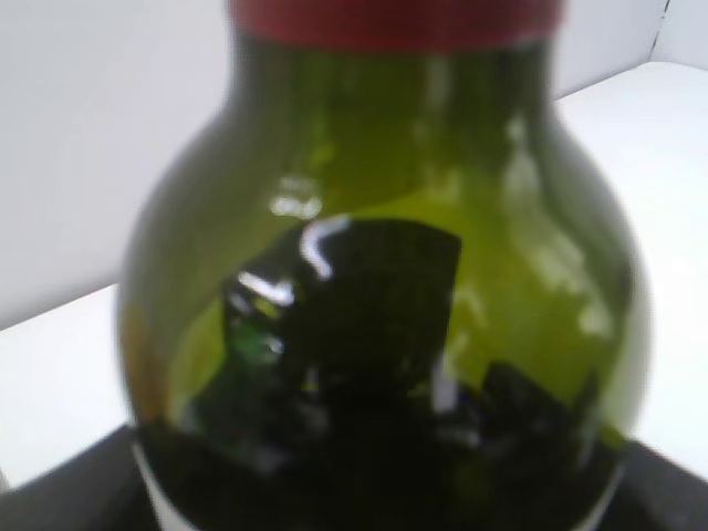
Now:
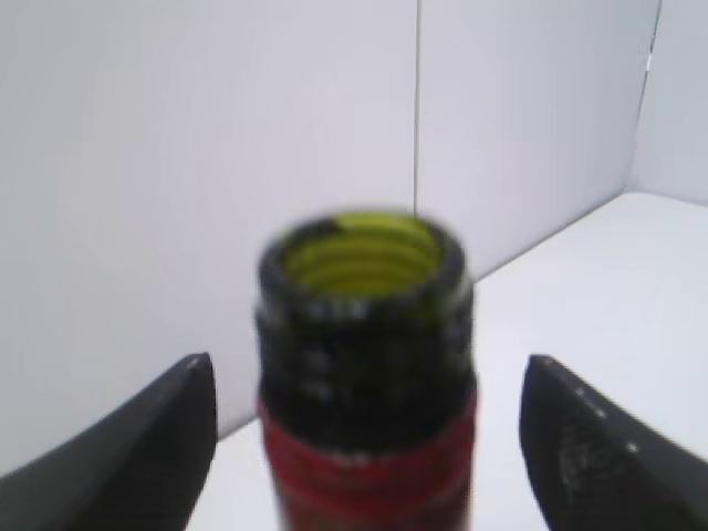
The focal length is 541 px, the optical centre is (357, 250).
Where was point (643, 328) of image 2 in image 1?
[673, 183]
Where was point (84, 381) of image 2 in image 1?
[47, 168]
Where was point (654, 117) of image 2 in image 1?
out of view
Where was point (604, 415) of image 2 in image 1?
on the gripper
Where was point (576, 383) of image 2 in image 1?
on the gripper
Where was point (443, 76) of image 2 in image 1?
out of view
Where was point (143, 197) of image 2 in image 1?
out of view
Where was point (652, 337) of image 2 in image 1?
[682, 192]
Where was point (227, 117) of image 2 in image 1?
out of view
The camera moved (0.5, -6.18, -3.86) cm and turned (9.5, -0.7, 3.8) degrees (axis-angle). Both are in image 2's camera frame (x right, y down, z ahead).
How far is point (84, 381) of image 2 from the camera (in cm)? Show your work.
Same point in image 1: (47, 168)
Lens distortion: small
Without the rotation = (47, 168) rotated by (-9.5, 0.7, -3.8) degrees = (56, 279)
Parallax in y = 279 - 381 = -102 px
Pixels from centre = 279 - 250 = 29 px
Depth = (focal length * move down - pixels from centre * move ahead) / parallax = (541 * (-6.18) - 29 * (-3.86)) / (-102) = (-3343.38 - (-111.94)) / (-102) = -3231.44 / (-102) = 31.7 cm
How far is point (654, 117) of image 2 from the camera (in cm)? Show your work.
Same point in image 1: out of view, so can't triangulate
Depth ≈ 69.3 cm
